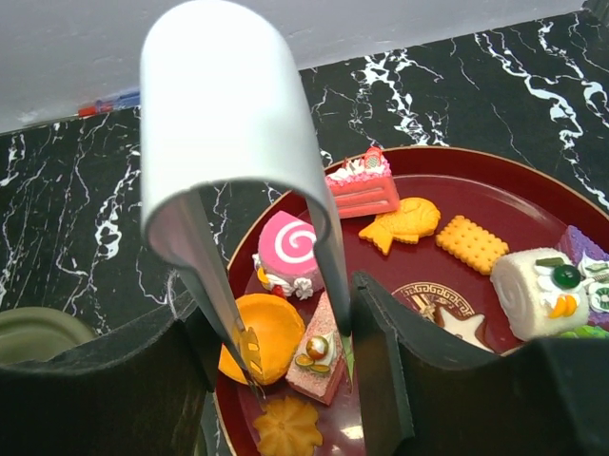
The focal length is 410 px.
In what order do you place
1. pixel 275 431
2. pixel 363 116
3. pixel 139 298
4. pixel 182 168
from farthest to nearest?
pixel 363 116 > pixel 139 298 > pixel 275 431 > pixel 182 168

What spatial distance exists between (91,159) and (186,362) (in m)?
0.411

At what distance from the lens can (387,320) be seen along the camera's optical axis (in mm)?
95

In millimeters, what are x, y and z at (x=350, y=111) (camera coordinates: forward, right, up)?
(422, 47, 119)

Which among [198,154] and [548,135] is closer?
[198,154]

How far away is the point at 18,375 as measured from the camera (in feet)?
0.138

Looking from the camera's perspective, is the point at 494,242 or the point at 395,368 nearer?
the point at 395,368

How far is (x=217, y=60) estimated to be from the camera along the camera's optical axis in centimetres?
7.9

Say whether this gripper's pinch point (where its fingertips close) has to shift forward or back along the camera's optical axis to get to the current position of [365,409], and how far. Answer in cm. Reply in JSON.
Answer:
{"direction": "back", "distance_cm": 4.6}

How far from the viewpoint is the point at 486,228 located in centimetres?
32.5

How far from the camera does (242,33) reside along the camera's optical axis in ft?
0.272

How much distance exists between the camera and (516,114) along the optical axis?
1.279ft

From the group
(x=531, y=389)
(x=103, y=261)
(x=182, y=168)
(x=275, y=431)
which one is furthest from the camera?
(x=103, y=261)

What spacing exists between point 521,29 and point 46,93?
0.545 meters

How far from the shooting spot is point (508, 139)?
0.375 metres

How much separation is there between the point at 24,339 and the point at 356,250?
0.268 metres

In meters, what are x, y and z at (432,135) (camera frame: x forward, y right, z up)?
(0.390, 0.121, 0.088)

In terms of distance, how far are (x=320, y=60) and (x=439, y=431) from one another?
466 millimetres

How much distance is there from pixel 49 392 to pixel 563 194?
350mm

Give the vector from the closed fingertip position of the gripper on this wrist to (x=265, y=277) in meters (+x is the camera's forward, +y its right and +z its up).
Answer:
(0.152, -0.022, -0.017)

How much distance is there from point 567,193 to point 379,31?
269 mm

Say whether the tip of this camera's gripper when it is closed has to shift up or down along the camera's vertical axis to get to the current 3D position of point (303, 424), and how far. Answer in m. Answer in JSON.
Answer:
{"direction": "down", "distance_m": 0.105}

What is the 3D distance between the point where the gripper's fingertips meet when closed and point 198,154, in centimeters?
8.7

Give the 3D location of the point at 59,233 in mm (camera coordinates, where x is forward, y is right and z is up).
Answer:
(389, -231, -5)

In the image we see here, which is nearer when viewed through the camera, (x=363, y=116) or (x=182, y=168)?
(x=182, y=168)

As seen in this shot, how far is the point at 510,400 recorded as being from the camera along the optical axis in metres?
0.039

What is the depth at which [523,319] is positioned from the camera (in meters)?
0.258
